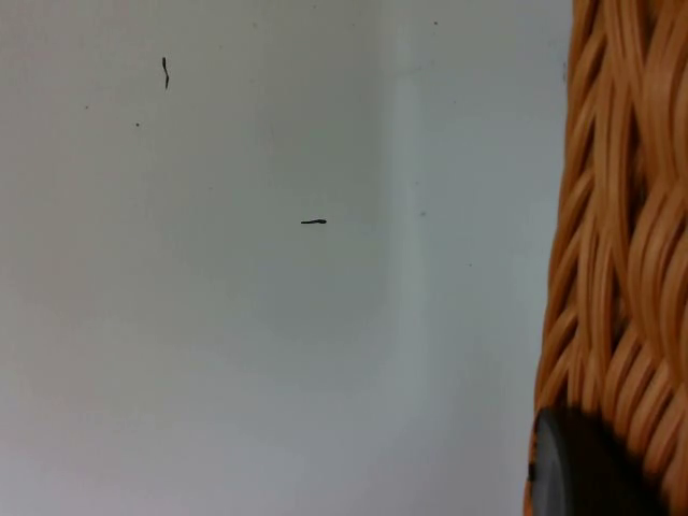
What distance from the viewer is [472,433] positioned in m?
0.42

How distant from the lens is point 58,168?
297mm

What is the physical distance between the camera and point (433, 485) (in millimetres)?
417

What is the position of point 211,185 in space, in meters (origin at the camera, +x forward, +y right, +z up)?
(0.328, -0.068, 0.042)

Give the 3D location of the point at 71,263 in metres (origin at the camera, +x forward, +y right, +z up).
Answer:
(0.306, -0.127, 0.003)

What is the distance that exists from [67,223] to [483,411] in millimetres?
272

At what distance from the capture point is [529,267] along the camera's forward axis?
425mm

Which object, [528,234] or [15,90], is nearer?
[15,90]

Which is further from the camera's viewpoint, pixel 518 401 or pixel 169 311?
pixel 518 401

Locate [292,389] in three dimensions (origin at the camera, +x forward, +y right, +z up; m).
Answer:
(0.364, -0.031, -0.067)

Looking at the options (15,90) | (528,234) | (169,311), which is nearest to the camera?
(15,90)

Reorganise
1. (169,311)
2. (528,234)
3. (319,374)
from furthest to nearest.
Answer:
(528,234) > (319,374) > (169,311)

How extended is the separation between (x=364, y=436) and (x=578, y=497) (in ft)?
0.94

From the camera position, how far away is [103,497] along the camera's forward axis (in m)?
0.33

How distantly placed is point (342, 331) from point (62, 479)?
15.8 cm

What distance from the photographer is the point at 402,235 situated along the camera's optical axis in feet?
1.25

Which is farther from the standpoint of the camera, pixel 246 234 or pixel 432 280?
pixel 432 280

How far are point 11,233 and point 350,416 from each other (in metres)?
0.20

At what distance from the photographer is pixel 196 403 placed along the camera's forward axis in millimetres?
341

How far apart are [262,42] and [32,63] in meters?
0.10

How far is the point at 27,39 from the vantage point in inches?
11.21

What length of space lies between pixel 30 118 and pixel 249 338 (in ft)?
0.48

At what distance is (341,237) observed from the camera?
1.194 ft
